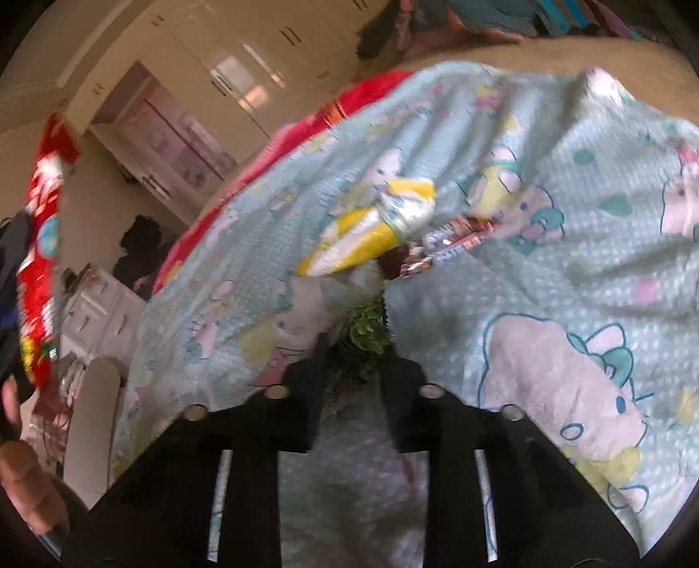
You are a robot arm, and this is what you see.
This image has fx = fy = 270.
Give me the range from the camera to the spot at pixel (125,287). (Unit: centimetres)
115.0 centimetres.
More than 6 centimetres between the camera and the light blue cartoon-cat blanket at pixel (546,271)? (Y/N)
Y.
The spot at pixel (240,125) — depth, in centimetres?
I'd estimate 214.2 centimetres.
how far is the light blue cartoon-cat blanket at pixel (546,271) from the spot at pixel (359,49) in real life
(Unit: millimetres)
My estimate is 1661 millimetres.
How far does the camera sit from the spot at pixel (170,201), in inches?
90.0 inches or so.
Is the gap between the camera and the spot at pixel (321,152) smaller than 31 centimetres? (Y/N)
N.
